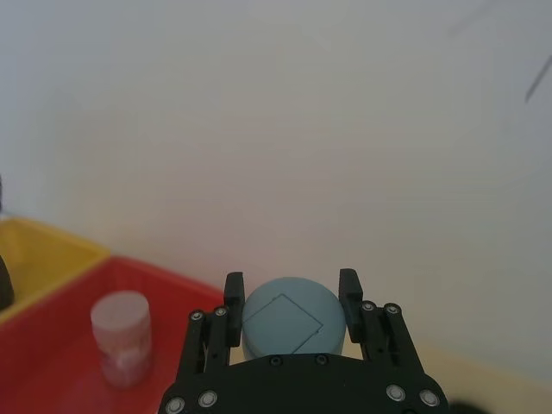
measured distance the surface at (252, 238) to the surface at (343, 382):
31.7 centimeters
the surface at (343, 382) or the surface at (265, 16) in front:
the surface at (343, 382)
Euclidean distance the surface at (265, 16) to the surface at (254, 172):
15.4 centimeters
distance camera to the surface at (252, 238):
41.6 centimeters
